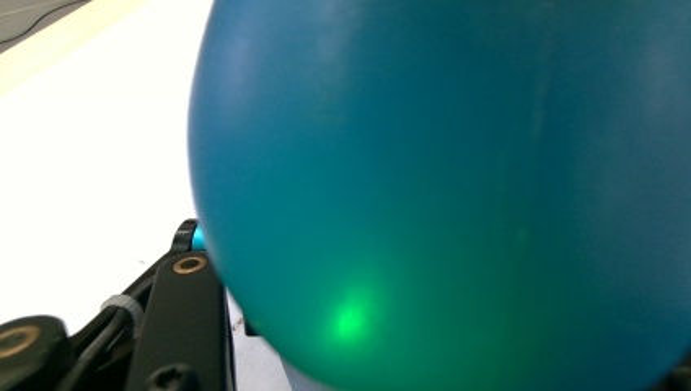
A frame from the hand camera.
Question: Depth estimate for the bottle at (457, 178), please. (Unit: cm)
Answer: Approximately 5.2 cm

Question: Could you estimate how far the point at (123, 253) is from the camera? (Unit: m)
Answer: Approximately 0.197 m

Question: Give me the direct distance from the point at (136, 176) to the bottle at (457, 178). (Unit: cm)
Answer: Approximately 23.3 cm

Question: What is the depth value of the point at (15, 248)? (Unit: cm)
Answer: Approximately 19.6 cm

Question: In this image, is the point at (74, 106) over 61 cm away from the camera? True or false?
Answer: False

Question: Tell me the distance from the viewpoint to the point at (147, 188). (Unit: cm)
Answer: Approximately 22.4 cm

